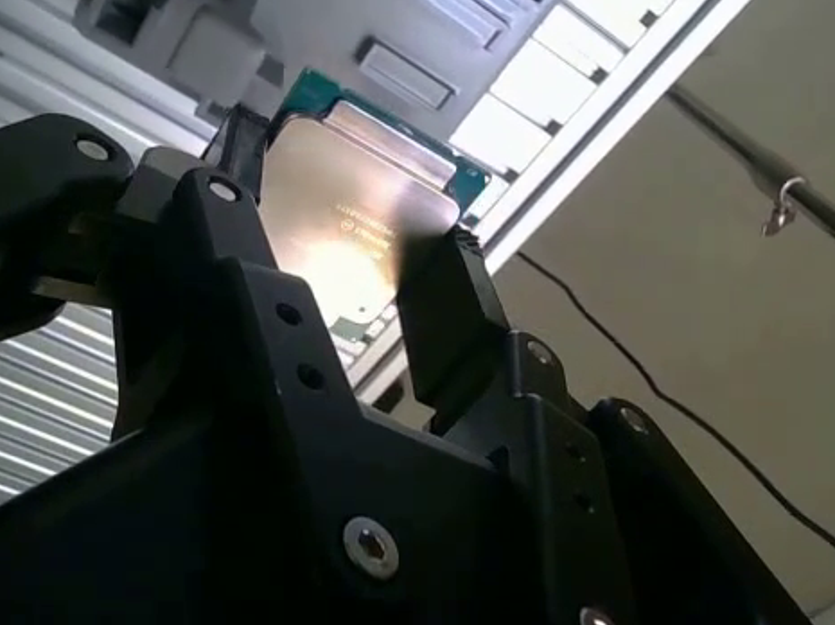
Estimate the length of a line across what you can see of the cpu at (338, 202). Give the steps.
Real size ≈ 3.4 cm
Edge pixels: (267, 144), (399, 252)
Size in the image = √((399 - 267)² + (252 - 144)²) = 171 px
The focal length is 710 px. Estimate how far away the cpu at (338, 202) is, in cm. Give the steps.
Depth = focal length · real size / size in the image = 710 · 3.4 / 171 = 14.1 cm
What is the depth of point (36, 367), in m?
0.527
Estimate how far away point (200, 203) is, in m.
0.101
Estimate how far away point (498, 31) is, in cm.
38.7
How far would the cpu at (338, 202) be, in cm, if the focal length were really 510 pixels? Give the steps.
Depth = focal length · real size / size in the image = 510 · 3.4 / 171 = 10.1 cm
